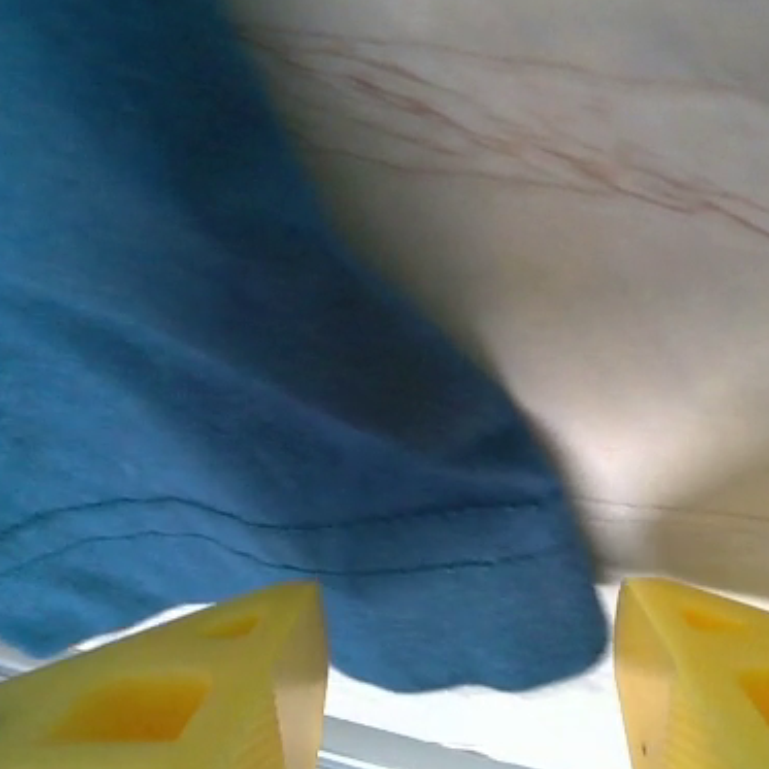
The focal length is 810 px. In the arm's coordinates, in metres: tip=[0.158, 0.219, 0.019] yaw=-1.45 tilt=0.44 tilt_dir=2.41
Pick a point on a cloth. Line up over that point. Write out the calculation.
Cloth: pixel (114, 390)
Spot straight below the gripper: (487, 565)
Offset right in the image ≈ -0.046 m
Offset up in the image ≈ 0.018 m
Image right, in the arm's axes = (cos(yaw), sin(yaw)) = (cos(-1.45), sin(-1.45)) = (0.121, -0.993)
Image up, in the arm's axes = (-sin(yaw), cos(yaw)) = (0.993, 0.121)
Move = offset right × image right + offset up × image up = -0.046 × (0.121, -0.993) + 0.018 × (0.993, 0.121) = (0.012, 0.048) m
Goal = tip + move = (0.158, 0.219) + (0.012, 0.048) = (0.170, 0.267) m
Distance to move = √(0.012² + 0.048²) = 0.049 m
Lined up before the move (within 0.02 m)? 0.049 ≥ 0.02, so no
